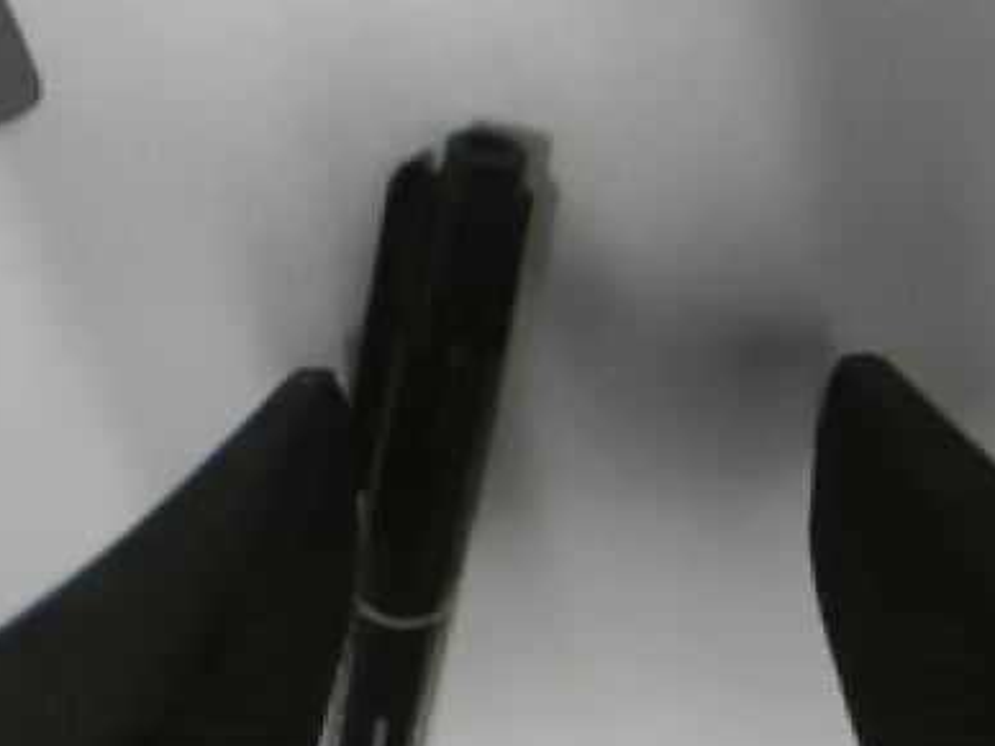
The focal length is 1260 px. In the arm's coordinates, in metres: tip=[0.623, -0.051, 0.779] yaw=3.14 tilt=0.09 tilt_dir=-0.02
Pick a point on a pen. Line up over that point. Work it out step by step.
Pen: pixel (455, 216)
Where the gripper would land: (593, 415)
Gap right in the image ≈ -0.012 m
Gap up in the image ≈ 0.025 m
Image right, in the arm's axes = (cos(yaw), sin(yaw)) = (cos(3.14), sin(3.14)) = (-1.000, 0.002)
Image up, in the arm's axes = (-sin(yaw), cos(yaw)) = (-0.002, -1.000)
Move = gap right × image right + gap up × image up = -0.012 × (-1.000, 0.002) + 0.025 × (-0.002, -1.000) = (0.012, -0.025) m
Goal = tip + move = (0.623, -0.051) + (0.012, -0.025) = (0.635, -0.076) m
Distance to move = √(0.012² + (-0.025)²) = 0.028 m
Lined up already (within 0.02 m)? 0.028 ≥ 0.02, so no
